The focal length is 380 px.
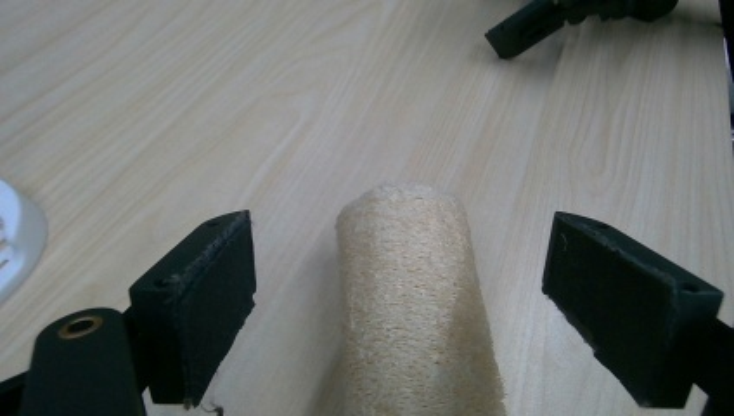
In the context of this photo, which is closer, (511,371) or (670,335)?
(670,335)

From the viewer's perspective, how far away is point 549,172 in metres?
0.198

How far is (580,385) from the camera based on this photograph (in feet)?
0.475

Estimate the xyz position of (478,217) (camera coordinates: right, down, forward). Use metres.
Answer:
(0.054, 0.004, 0.182)

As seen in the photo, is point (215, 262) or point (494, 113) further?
point (494, 113)

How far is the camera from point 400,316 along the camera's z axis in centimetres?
10.8

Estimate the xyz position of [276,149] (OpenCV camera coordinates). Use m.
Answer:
(-0.048, -0.031, 0.198)

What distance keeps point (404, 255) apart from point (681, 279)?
68 mm

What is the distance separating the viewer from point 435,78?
0.764 ft

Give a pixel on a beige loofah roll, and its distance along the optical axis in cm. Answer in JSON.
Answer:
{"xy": [416, 295], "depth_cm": 11.1}

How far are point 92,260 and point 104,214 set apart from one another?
2.4 centimetres

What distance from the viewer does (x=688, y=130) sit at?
8.60 inches

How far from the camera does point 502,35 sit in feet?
0.746

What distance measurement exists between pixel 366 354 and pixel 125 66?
22.8 centimetres

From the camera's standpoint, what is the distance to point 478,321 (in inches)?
4.54

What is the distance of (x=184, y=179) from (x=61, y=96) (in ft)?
0.326

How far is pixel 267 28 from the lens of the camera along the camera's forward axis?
0.251m
